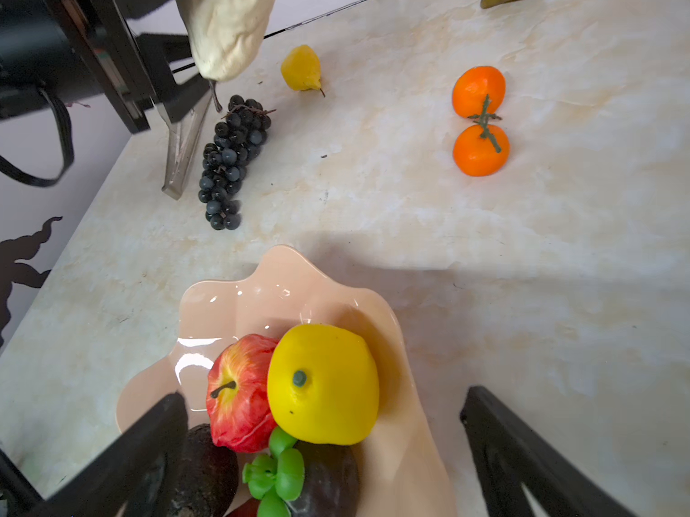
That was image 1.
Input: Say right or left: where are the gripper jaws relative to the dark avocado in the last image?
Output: Right.
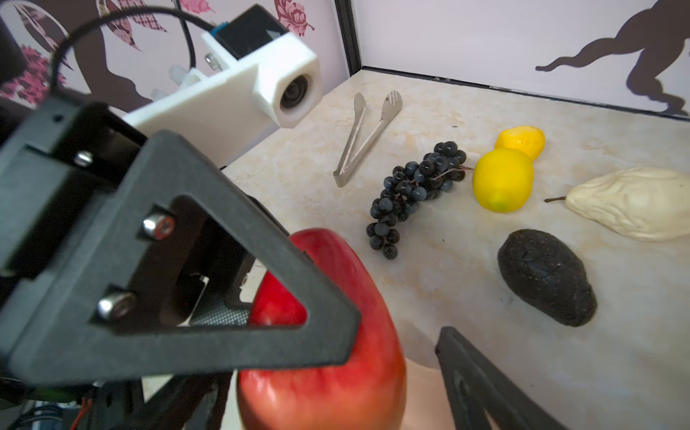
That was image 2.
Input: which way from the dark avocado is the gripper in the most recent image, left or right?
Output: Left.
